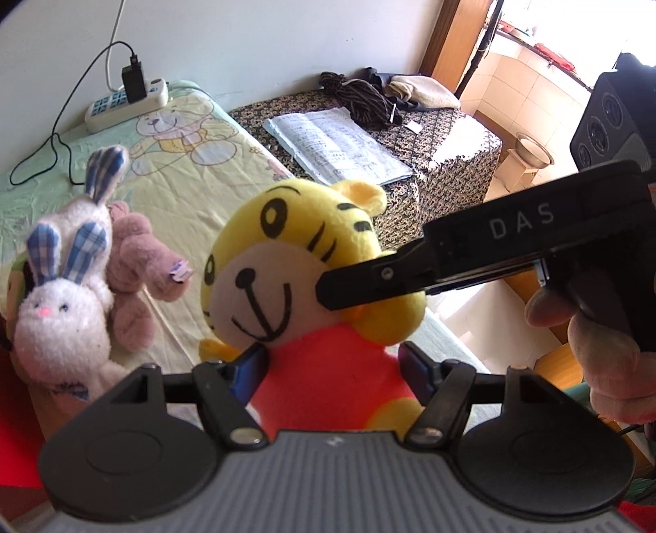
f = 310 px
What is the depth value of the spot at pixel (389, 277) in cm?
11.5 cm
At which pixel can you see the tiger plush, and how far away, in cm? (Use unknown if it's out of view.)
(286, 262), 14.2 cm
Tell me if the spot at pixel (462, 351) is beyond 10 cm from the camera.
yes
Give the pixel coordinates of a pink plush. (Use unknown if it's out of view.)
(131, 262)
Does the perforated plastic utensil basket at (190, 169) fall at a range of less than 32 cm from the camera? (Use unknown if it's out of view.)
unknown
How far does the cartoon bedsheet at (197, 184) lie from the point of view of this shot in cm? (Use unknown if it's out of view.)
34.5 cm
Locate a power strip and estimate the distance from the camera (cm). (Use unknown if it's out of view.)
(126, 104), 38.2 cm
